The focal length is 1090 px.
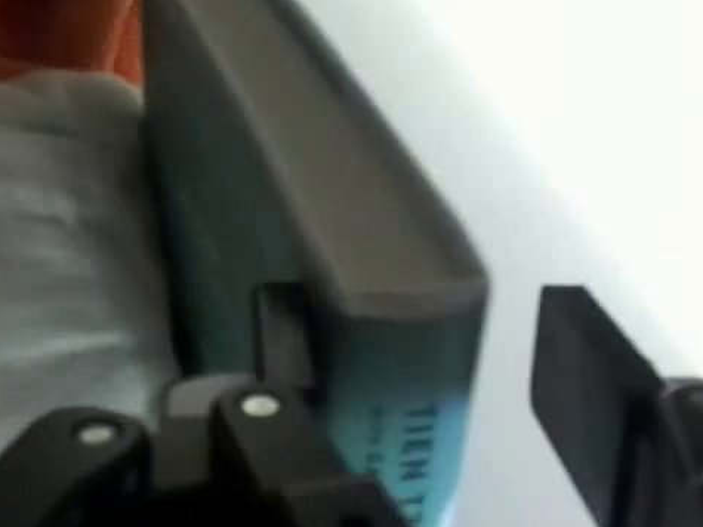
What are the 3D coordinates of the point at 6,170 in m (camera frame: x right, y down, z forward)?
(-0.067, -0.018, 0.205)

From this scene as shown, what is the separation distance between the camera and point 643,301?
1.077 m

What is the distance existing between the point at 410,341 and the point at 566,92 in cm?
101.9

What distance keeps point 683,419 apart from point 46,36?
10.69 inches

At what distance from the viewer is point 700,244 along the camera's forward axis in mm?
1080

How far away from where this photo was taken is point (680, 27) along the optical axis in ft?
3.721

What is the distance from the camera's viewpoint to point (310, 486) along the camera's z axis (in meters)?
0.103

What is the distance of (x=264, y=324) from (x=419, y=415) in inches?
1.25

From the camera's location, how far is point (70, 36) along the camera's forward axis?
34.6 cm

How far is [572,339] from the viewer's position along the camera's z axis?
158 millimetres

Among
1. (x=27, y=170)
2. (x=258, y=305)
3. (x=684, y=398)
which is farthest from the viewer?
(x=27, y=170)

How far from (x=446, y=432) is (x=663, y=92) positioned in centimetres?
101.4

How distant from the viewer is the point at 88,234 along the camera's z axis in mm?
218

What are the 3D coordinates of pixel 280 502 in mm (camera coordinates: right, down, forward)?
(-7, 22, 100)

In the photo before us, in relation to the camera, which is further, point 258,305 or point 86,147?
point 86,147

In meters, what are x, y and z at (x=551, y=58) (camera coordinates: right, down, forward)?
(0.203, -0.213, 1.152)

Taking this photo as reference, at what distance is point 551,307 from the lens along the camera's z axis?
168 millimetres

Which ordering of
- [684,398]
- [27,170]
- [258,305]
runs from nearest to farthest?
[684,398] → [258,305] → [27,170]

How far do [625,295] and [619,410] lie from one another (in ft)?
3.176

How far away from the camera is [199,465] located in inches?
4.78

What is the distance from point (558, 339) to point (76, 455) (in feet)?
0.260

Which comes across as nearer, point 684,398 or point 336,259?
point 684,398
